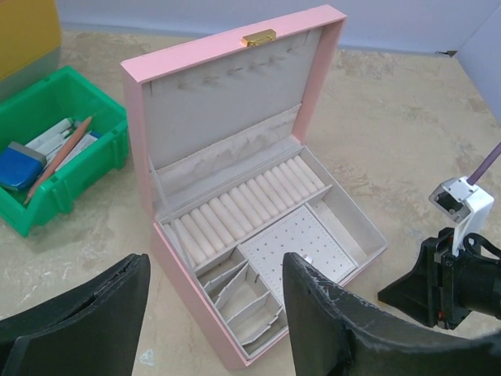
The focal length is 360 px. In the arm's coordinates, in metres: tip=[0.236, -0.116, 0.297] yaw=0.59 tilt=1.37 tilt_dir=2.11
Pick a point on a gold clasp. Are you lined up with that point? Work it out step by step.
Gold clasp: at (265, 36)
Where the gripper would land, going straight down: (164, 353)
Gap right in the image ≈ 0.042 m
Gap up in the image ≈ 0.209 m
Image right, in the arm's axes = (cos(yaw), sin(yaw)) = (cos(0.59), sin(0.59)) = (0.831, 0.556)
Image up, in the arm's axes = (-sin(yaw), cos(yaw)) = (-0.556, 0.831)
Move = gap right × image right + gap up × image up = 0.042 × (0.831, 0.556) + 0.209 × (-0.556, 0.831) = (-0.081, 0.197) m
Goal = tip + move = (0.236, -0.116) + (-0.081, 0.197) = (0.155, 0.081) m
Distance to move = √((-0.081)² + 0.197²) = 0.213 m
Lined up (within 0.02 m)? 0.213 ≥ 0.02, so no
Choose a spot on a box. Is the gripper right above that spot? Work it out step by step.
Box: at (246, 202)
Where the gripper would land, going straight down: (164, 353)
Gap right in the image ≈ 0.077 m
Gap up in the image ≈ 0.162 m
Image right, in the arm's axes = (cos(yaw), sin(yaw)) = (cos(0.59), sin(0.59)) = (0.831, 0.556)
Image up, in the arm's axes = (-sin(yaw), cos(yaw)) = (-0.556, 0.831)
Move = gap right × image right + gap up × image up = 0.077 × (0.831, 0.556) + 0.162 × (-0.556, 0.831) = (-0.026, 0.177) m
Goal = tip + move = (0.236, -0.116) + (-0.026, 0.177) = (0.210, 0.061) m
Distance to move = √((-0.026)² + 0.177²) = 0.179 m
Lined up (within 0.02 m)? 0.179 ≥ 0.02, so no
